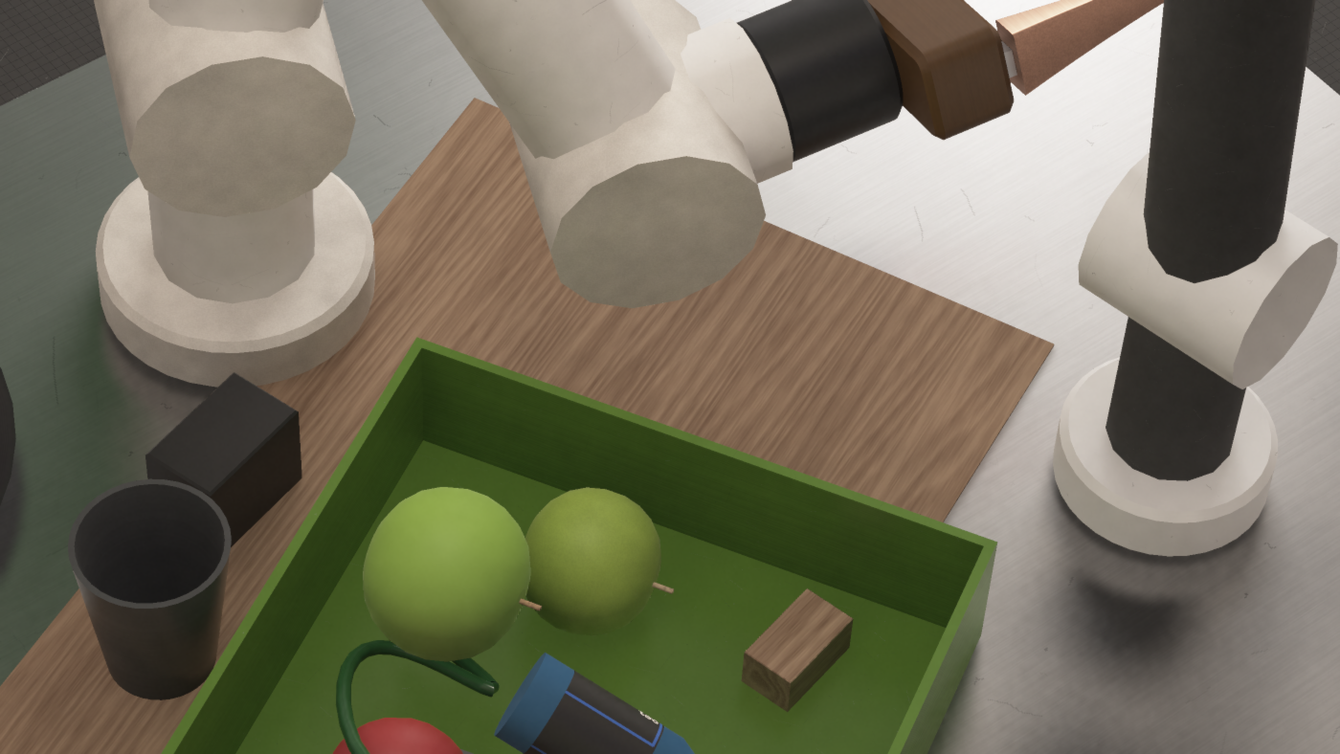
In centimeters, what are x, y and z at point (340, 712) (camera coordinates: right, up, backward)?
(-14.6, -14.8, -168.5)

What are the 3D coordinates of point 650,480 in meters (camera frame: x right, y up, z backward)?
(-0.010, -0.050, -1.851)

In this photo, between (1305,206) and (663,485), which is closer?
(663,485)

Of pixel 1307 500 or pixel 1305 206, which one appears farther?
pixel 1305 206

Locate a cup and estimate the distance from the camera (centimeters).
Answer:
(148, 565), 180.6 centimeters

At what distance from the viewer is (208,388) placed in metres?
1.924

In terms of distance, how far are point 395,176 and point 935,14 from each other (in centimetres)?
32.3

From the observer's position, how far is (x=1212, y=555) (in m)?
1.882

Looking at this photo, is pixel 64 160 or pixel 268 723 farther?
pixel 64 160

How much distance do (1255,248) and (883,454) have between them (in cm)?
25.9

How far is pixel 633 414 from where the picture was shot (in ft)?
5.989

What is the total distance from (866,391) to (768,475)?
0.144 m

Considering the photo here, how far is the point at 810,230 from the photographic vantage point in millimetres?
2009

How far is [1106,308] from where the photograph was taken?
1982 millimetres

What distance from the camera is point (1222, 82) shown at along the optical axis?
162.7 centimetres

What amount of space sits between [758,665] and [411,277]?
0.313m

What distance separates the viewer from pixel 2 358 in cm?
193.1

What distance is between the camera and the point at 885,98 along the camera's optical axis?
1880mm
